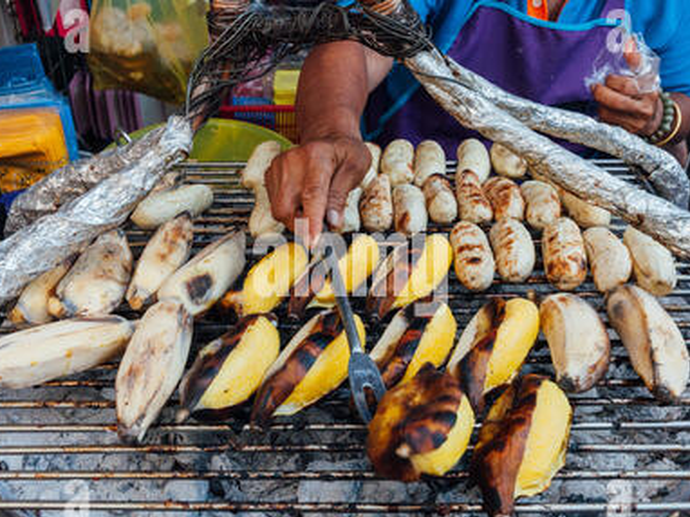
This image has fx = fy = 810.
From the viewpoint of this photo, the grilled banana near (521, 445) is 26.8 in away.
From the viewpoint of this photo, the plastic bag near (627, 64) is 42.7 in away.
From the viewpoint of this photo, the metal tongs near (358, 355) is 29.3 in away.
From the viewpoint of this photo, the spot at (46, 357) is 30.0 in away.
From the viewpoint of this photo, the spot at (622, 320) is 32.3 in away.
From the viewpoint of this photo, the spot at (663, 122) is 44.0 in away.
